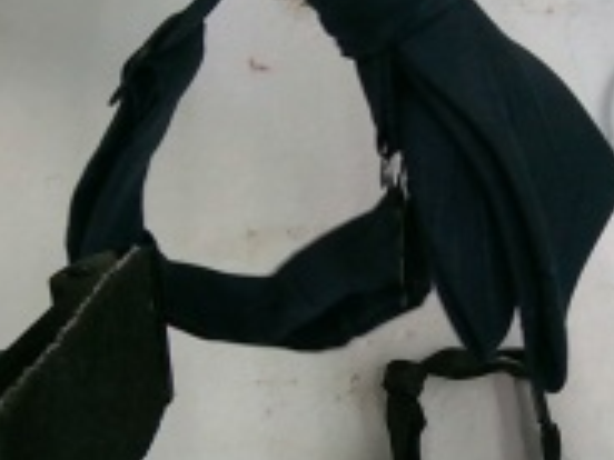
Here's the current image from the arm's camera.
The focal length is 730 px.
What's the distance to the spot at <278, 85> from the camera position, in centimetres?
About 33.3 cm.
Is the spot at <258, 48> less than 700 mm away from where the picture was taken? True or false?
True
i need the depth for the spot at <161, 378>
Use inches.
Estimated at 4.1 in.
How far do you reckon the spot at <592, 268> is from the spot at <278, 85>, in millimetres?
Best guess: 159 mm.
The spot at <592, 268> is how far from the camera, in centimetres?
It's about 28.1 cm away.
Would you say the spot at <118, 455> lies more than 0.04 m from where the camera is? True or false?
True
